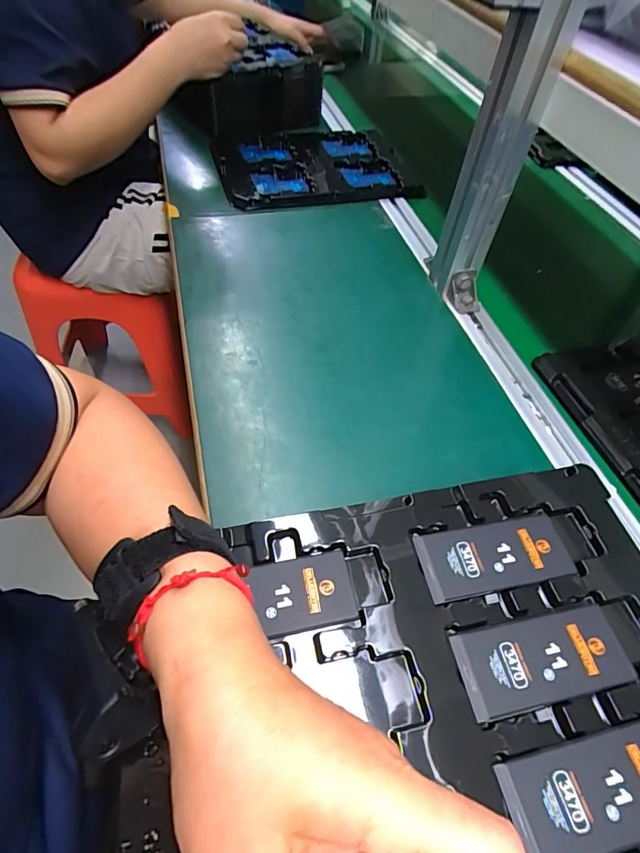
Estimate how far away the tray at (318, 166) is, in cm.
70.7
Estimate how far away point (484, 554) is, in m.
0.288
